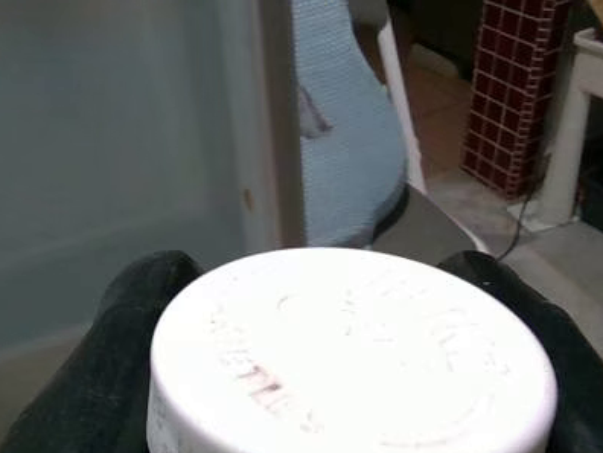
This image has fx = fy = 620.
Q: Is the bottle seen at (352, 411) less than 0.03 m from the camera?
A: No
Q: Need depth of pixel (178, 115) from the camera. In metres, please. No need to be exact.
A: 0.34 m
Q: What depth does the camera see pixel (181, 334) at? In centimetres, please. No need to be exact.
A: 6 cm
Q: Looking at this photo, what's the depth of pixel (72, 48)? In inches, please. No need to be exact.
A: 12 in
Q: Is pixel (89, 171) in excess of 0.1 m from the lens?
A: Yes
